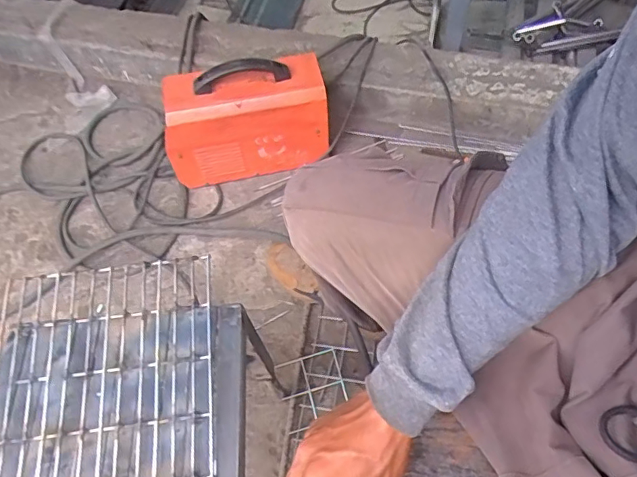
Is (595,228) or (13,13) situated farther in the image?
(13,13)

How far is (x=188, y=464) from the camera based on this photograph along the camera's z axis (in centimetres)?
46.3

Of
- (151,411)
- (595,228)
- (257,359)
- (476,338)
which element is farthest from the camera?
(257,359)

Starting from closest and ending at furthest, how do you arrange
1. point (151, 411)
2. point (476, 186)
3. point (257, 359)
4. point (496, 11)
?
1. point (476, 186)
2. point (151, 411)
3. point (257, 359)
4. point (496, 11)

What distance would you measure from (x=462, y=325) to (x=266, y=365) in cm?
36.1

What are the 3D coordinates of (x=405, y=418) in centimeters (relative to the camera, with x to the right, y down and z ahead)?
(6.6, 13.7, 38.3)

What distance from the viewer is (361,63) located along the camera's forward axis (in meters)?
1.120

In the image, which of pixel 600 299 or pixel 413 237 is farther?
pixel 413 237

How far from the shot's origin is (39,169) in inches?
45.61

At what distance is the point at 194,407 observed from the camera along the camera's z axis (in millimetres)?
487

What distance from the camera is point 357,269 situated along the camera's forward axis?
46.6 centimetres

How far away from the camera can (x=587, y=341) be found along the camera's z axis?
0.382 meters

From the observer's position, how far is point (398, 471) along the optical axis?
38.4 cm

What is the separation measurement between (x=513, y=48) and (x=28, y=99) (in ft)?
4.131

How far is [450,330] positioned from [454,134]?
84.6 centimetres

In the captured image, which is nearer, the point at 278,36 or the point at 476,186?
the point at 476,186

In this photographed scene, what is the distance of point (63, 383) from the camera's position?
1.660 feet

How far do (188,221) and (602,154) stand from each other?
0.868 m

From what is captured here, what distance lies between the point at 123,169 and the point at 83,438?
785 mm

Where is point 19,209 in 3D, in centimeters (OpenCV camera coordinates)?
(-64.9, -6.4, 111.0)

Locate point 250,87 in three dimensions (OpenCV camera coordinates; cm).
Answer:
(-12.8, -28.7, 97.2)

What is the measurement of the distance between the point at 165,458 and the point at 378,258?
0.271 meters

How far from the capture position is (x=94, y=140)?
1201 millimetres
